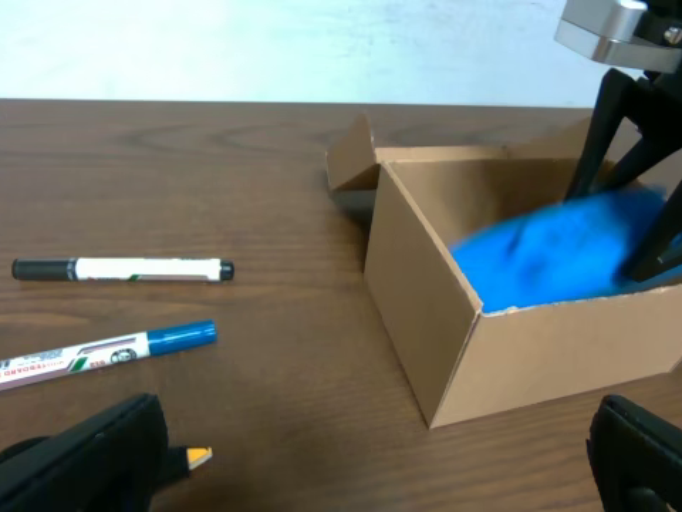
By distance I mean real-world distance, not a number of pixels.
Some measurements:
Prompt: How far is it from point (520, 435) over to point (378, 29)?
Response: About 19.9 in apart.

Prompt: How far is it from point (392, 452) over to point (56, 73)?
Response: About 21.3 in apart.

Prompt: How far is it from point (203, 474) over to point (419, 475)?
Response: About 4.4 in apart.

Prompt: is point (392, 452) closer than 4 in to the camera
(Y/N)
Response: N

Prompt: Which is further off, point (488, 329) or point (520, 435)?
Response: That's point (520, 435).

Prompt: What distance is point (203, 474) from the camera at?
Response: Roughly 9.3 in from the viewpoint.

